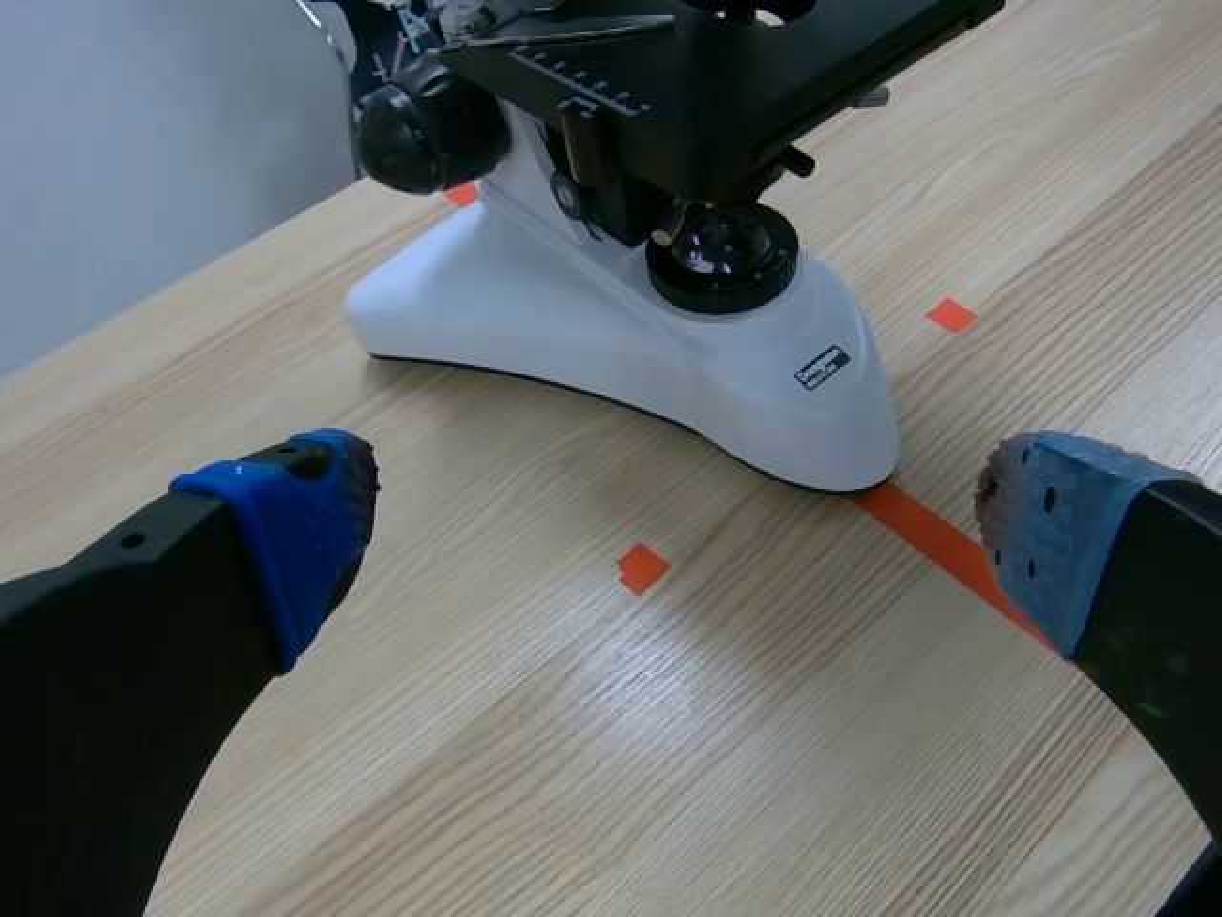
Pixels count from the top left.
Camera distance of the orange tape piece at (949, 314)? Its depth is about 39.0 cm.
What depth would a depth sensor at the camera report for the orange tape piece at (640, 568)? That's 32.7 cm.
